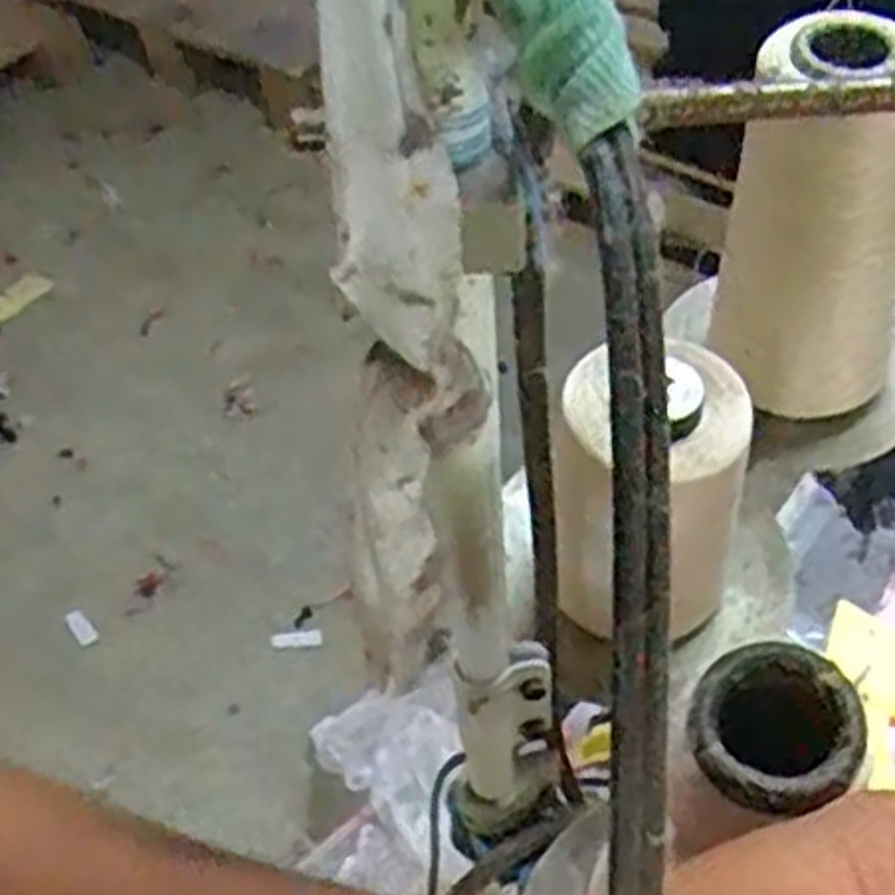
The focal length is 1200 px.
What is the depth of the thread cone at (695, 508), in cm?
42.9
